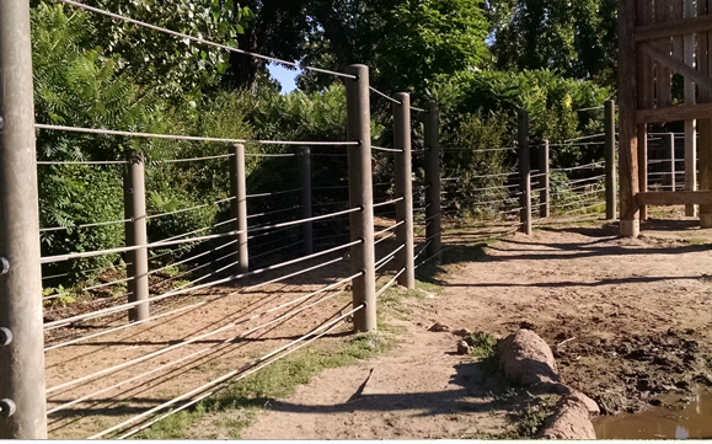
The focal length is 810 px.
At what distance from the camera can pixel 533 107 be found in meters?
14.3

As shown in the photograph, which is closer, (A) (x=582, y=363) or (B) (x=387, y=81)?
(A) (x=582, y=363)

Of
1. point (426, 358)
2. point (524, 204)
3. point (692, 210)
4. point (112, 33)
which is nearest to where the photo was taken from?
point (426, 358)

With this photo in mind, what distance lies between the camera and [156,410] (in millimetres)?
3741

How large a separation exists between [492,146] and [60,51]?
8045mm

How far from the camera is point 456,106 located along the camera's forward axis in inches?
549

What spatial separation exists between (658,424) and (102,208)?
5.33 meters

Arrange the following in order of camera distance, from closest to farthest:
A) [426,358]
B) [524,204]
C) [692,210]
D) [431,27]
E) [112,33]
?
[426,358]
[112,33]
[524,204]
[692,210]
[431,27]

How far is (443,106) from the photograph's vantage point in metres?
13.5

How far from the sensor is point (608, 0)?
26200 millimetres

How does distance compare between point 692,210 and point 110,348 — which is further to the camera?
point 692,210

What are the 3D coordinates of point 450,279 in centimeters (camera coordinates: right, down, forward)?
(96, 59, 830)

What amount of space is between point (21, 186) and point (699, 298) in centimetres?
603

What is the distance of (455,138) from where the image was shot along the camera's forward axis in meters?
13.4

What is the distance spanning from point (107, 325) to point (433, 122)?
435 centimetres

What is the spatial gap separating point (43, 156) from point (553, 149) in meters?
10.8

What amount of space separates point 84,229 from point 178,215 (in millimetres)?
1603

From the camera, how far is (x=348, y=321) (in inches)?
240

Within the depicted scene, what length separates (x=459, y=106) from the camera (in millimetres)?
14049

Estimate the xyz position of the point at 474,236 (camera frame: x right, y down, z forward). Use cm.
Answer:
(164, 21, 1134)

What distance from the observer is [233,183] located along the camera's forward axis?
297 inches

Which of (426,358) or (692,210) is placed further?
(692,210)

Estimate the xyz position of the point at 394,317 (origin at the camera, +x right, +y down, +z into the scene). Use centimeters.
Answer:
(29, 74, 628)
